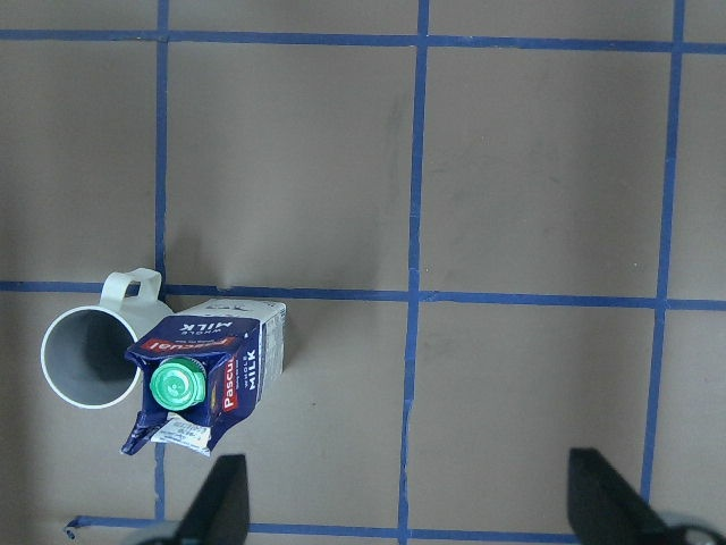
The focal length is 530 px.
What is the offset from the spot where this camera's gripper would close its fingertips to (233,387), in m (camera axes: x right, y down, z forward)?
(-0.102, 0.021, 0.202)

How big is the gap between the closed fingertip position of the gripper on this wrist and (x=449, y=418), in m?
0.376

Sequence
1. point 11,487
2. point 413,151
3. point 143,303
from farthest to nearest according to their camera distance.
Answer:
1. point 11,487
2. point 413,151
3. point 143,303

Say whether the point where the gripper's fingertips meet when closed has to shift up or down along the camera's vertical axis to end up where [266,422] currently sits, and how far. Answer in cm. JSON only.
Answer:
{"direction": "down", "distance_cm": 9.1}

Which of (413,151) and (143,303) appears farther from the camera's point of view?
(413,151)

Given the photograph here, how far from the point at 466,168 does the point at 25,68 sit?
0.430 metres

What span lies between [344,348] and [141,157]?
0.267 metres

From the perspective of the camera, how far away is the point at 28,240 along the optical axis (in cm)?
51.1

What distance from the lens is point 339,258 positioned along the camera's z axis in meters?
0.508

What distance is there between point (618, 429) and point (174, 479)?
1.456 ft

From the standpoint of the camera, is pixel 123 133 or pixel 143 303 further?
pixel 123 133

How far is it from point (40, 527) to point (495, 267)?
530 mm

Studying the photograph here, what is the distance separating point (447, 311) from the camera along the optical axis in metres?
0.510

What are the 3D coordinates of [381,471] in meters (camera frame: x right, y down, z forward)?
(0.016, 0.198, 0.524)

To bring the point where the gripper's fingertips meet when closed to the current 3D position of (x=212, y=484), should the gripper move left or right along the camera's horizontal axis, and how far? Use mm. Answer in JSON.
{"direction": "left", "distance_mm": 48}

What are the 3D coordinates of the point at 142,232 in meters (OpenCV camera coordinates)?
(-0.215, -0.039, 0.509)

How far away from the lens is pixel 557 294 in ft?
1.663

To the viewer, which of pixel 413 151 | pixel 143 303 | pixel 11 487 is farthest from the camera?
pixel 11 487

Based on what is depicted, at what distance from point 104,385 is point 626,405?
0.487m

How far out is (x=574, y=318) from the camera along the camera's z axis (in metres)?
0.508

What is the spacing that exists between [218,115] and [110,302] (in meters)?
0.199

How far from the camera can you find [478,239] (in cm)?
50.4

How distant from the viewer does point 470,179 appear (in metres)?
0.500

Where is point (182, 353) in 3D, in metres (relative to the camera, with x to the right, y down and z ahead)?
(-0.117, 0.052, 0.338)

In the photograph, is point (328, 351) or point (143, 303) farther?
point (328, 351)

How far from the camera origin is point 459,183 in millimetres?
500

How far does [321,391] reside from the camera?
519mm
